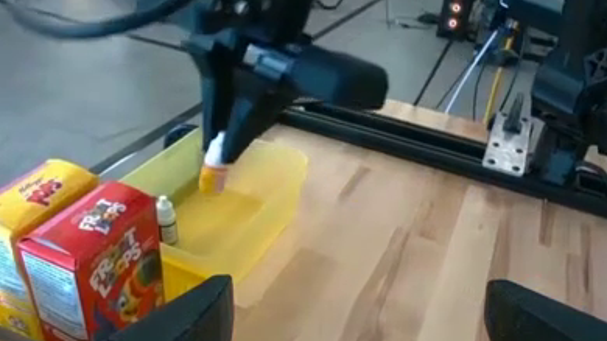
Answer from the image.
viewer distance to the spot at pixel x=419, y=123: 72.8 cm
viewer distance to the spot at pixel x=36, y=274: 28.1 cm
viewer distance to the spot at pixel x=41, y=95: 261.5 cm
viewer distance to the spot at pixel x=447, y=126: 73.1 cm
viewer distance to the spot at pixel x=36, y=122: 237.6 cm
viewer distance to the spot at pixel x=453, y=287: 45.3 cm
